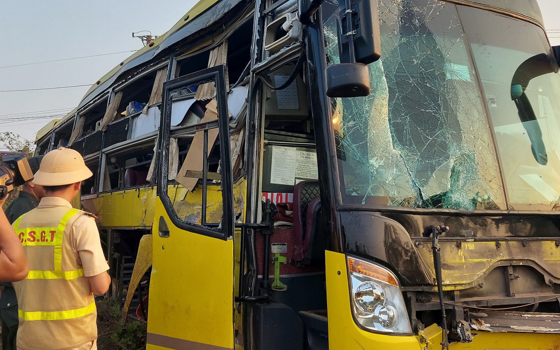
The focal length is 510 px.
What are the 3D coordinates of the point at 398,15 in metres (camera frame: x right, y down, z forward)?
(0.78, -1.05, 3.39)

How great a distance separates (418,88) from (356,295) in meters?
1.38

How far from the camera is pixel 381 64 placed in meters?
3.25

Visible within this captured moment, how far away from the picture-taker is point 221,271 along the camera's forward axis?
3443mm

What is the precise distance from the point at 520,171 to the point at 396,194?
94 cm

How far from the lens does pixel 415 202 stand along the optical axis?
9.84 feet

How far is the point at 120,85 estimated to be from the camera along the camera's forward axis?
654cm

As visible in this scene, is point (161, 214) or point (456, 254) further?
point (161, 214)

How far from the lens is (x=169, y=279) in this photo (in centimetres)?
388

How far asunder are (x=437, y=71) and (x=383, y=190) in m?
0.96

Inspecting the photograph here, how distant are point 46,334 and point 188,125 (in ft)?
6.82

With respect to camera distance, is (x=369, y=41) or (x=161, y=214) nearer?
(x=369, y=41)

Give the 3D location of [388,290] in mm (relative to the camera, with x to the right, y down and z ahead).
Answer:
(573, 613, 2755)

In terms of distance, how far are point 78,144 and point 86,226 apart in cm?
592

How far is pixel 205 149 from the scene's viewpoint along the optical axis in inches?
149

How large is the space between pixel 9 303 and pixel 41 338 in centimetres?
114

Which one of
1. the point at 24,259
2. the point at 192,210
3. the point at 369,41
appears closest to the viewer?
the point at 24,259

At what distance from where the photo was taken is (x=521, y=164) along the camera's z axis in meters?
3.37

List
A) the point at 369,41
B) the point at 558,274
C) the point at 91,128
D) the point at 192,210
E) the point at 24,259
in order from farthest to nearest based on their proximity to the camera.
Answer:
1. the point at 91,128
2. the point at 192,210
3. the point at 558,274
4. the point at 369,41
5. the point at 24,259

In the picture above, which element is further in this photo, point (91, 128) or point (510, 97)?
point (91, 128)

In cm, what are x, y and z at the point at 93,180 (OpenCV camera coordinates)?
(-274, 8, 746)

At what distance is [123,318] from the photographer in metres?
5.37

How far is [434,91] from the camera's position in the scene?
332 cm
